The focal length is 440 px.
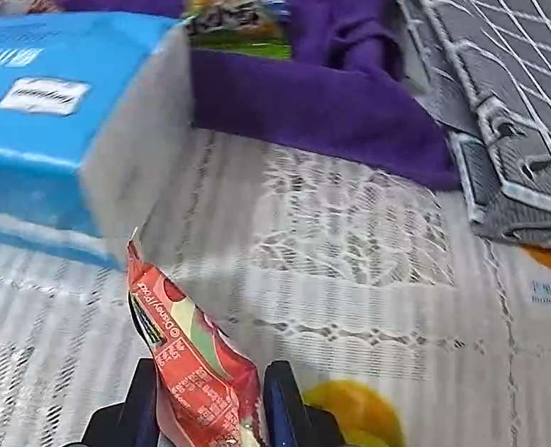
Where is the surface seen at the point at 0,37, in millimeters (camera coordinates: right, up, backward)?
(-100, 74, -131)

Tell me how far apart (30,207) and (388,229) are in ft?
0.420

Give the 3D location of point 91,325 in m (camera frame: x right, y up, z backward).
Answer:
(-0.059, -0.033, -0.129)

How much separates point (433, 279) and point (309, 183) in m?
0.062

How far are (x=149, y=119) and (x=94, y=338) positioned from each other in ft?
0.243

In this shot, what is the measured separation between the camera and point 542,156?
154 mm

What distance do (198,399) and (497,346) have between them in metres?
0.109

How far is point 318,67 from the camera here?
170 mm

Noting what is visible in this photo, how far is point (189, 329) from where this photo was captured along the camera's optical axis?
0.345 ft

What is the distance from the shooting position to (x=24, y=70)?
0.117 meters

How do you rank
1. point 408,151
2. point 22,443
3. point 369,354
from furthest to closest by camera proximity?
point 408,151
point 369,354
point 22,443

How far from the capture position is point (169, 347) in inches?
4.09

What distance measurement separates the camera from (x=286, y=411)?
9.0 centimetres

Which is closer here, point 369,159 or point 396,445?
point 396,445

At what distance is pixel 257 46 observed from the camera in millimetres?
226

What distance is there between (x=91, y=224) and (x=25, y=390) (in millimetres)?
57

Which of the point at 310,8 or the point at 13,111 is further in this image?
the point at 310,8

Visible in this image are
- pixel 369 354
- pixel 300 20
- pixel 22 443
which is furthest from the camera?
pixel 300 20

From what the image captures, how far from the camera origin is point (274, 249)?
0.156 metres

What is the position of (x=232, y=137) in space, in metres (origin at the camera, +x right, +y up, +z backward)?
(-0.019, 0.039, -0.192)

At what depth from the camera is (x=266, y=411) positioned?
96 mm

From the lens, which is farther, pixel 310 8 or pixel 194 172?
pixel 310 8

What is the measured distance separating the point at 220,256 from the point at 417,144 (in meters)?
0.098
